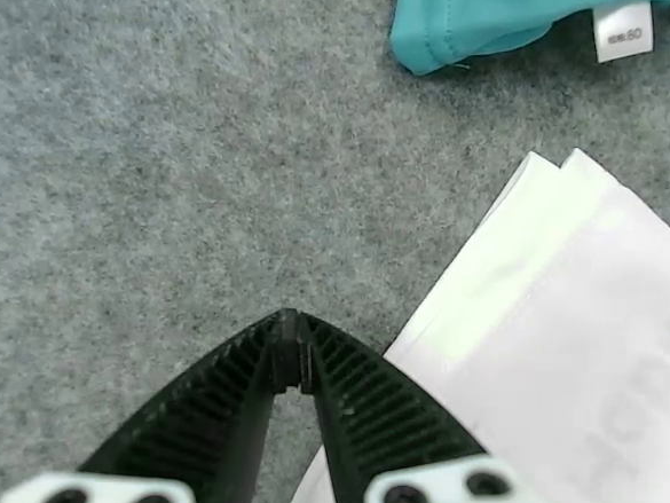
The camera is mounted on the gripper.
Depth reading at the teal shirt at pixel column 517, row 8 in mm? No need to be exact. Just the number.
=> 141
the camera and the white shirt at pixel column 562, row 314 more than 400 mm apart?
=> no
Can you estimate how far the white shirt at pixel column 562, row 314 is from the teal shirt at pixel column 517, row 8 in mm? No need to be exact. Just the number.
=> 95
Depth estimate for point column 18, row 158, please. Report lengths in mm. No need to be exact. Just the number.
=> 157
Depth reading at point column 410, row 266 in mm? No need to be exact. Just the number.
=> 169
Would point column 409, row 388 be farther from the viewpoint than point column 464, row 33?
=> no
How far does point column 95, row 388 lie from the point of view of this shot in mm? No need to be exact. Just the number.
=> 156
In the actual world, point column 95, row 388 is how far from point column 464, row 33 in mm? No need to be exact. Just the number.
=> 150
